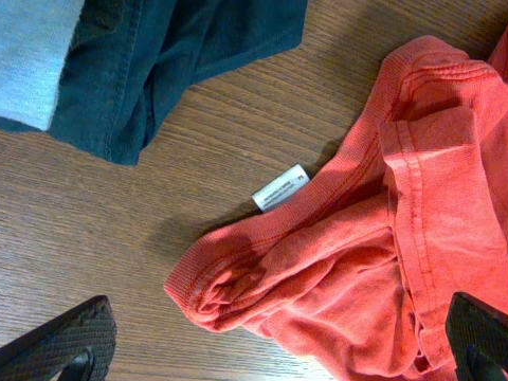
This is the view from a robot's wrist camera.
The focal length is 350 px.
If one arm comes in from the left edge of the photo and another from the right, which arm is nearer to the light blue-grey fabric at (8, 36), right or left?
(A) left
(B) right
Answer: A
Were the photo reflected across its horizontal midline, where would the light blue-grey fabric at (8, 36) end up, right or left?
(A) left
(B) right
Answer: A
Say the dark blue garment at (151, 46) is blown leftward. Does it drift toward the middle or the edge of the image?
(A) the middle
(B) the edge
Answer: B
